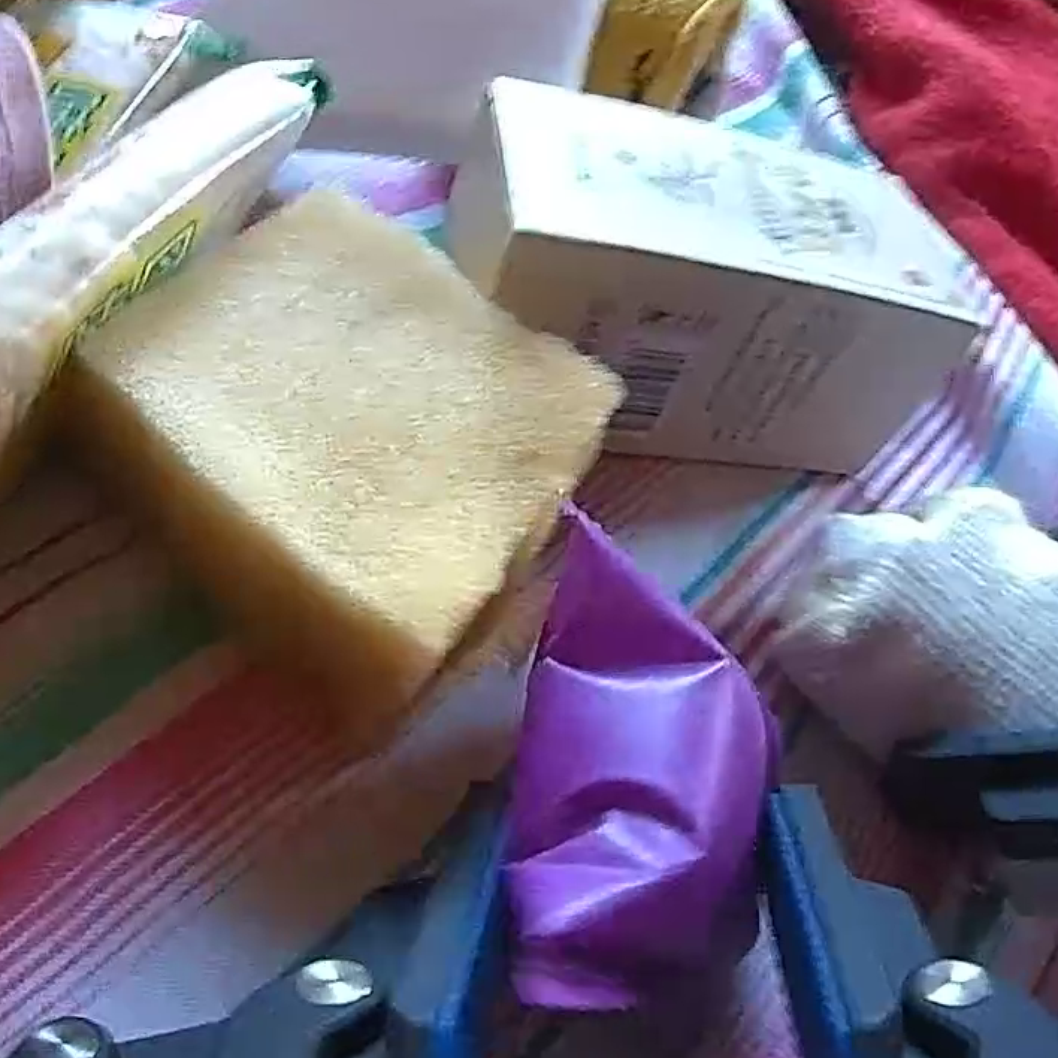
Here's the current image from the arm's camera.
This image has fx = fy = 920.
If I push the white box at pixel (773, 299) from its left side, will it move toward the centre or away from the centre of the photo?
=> away from the centre
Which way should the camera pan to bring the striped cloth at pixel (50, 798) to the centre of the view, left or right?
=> left
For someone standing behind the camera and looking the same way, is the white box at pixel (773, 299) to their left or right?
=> right
